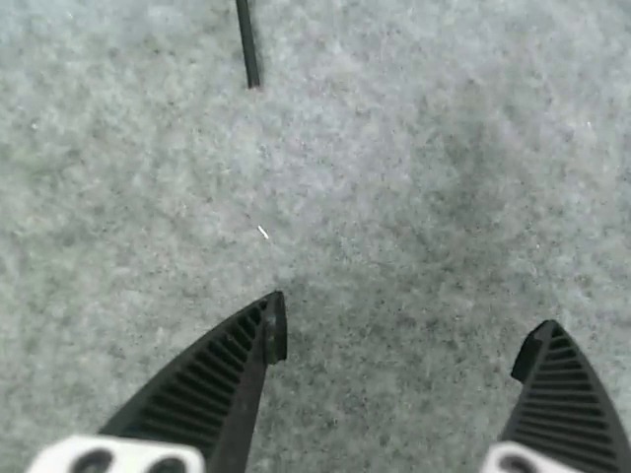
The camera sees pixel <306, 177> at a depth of 136 millimeters.
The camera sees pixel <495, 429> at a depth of 148 millimeters.
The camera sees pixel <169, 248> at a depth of 127 millimeters.
